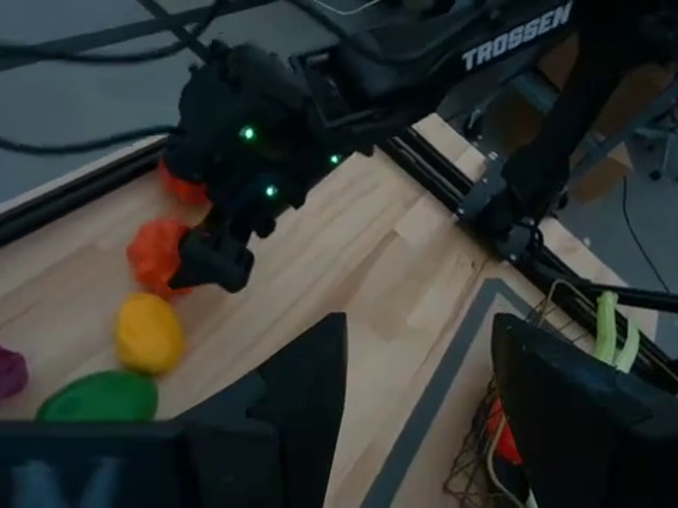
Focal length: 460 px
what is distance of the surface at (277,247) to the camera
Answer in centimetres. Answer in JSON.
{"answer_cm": 56.1}
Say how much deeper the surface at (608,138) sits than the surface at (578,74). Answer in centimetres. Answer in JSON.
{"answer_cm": 164.7}
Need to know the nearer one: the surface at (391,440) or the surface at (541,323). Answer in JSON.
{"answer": "surface at (391,440)"}
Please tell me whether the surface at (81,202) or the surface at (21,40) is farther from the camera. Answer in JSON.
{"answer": "surface at (21,40)"}
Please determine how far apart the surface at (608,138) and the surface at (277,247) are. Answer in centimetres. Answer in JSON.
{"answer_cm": 214.5}
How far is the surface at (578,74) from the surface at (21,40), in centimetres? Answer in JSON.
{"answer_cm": 183.8}
